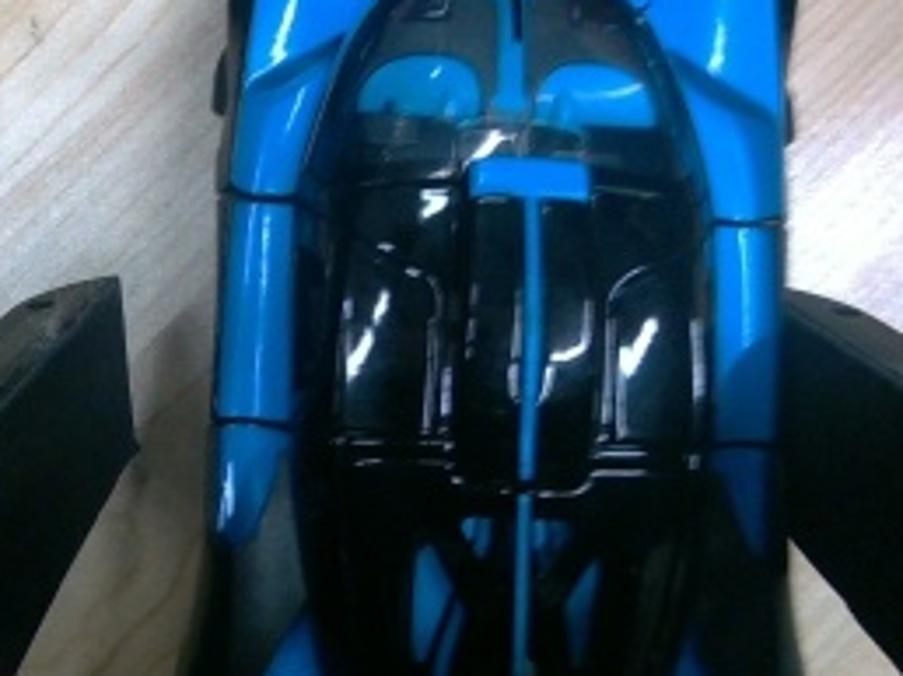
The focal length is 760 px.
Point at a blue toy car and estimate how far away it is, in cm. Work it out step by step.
Pixel: (498, 96)
Edge pixels: (222, 295), (778, 295)
Apparent size = 778 - 222 = 556 px
Physical size ≈ 5.4 cm
Distance from the camera = focal length × physical size / apparent size = 760 × 5.4 / 556 = 7.4 cm
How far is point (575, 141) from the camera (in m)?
0.071
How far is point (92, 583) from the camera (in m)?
0.105
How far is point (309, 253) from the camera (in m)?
0.073
